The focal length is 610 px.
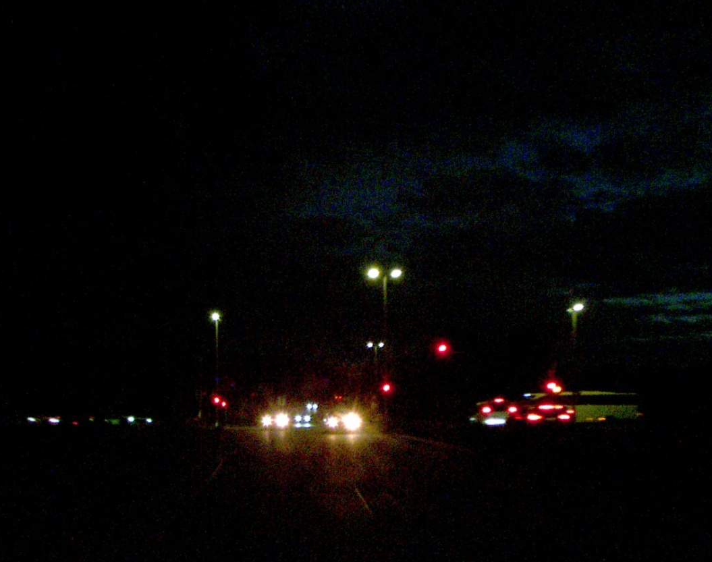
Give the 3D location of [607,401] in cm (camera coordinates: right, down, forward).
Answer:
(2606, 1250, 6493)

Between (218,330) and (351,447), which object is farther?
(218,330)

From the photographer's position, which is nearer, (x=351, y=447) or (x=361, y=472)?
(x=361, y=472)

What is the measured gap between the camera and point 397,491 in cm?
1068

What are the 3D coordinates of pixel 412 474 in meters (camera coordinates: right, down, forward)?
(1.25, 4.12, 12.91)

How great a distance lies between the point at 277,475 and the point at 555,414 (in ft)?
58.0

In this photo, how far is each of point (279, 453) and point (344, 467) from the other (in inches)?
239

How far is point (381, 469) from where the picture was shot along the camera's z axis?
46.5ft

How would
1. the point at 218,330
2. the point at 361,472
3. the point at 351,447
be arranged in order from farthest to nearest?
the point at 218,330
the point at 351,447
the point at 361,472

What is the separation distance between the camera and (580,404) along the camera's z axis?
212 ft

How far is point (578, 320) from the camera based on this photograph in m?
61.0

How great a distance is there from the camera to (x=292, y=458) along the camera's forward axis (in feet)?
59.4

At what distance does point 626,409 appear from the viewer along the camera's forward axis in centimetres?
6489

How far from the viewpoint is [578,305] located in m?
61.3

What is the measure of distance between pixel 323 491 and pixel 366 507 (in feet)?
7.07

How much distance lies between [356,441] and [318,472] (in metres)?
9.42

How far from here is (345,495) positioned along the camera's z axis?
10.4 m

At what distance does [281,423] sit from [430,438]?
2268 centimetres

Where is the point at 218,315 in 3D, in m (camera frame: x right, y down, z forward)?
(-13.81, 3.32, 61.60)

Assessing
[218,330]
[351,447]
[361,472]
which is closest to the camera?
[361,472]

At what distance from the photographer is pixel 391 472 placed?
528 inches

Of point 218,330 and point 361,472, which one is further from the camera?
point 218,330

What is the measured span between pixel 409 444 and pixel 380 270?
25.0m
